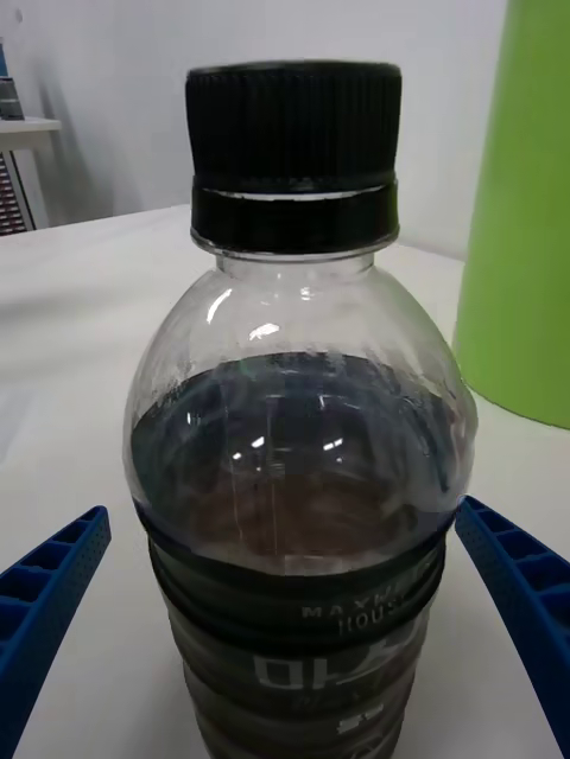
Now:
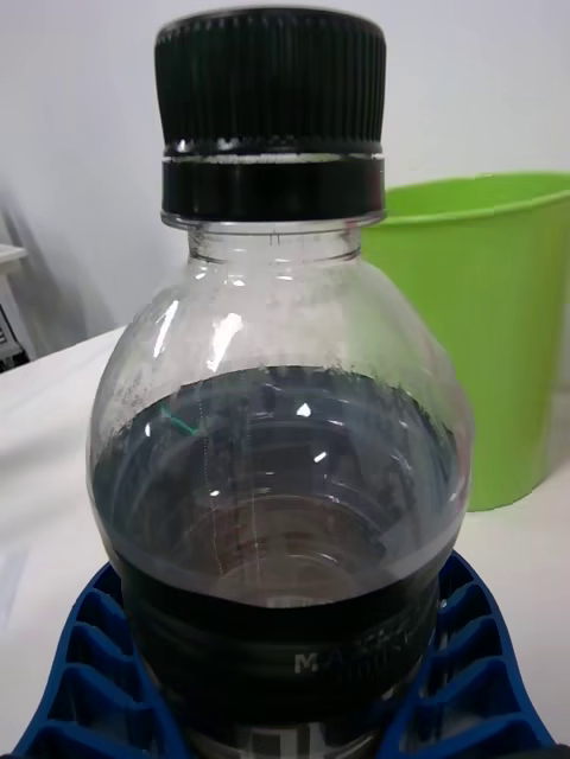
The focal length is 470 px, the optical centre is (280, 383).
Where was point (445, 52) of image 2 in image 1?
out of view
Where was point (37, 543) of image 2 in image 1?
[41, 392]
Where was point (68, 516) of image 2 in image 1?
[81, 370]
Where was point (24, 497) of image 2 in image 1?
[30, 346]
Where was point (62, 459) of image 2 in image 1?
[78, 316]
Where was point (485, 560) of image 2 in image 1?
out of view
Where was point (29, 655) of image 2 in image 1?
[21, 504]
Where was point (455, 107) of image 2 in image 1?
out of view
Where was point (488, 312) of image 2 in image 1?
out of view
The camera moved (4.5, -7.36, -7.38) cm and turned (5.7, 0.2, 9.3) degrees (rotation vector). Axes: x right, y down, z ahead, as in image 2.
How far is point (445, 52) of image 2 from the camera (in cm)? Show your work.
Match in image 1: out of view, so can't triangulate
Depth by eye ≈ 40.8 cm
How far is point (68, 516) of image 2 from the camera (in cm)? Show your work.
Match in image 1: (81, 370)
Lens distortion: small
Corrected for the turn = (81, 370) rotated by (-5.7, -0.2, -9.3) degrees = (82, 449)
Parallax in y = 449 - 516 = -67 px
Pixels from centre = 449 - 383 = 66 px
Depth = (focal length × move down - pixels from centre × move ahead) / parallax = (470 × (-7.36) - 66 × (-7.38)) / (-67) = (-3459.2 - (-487.08)) / (-67) = -2972.12 / (-67) = 44.4 cm
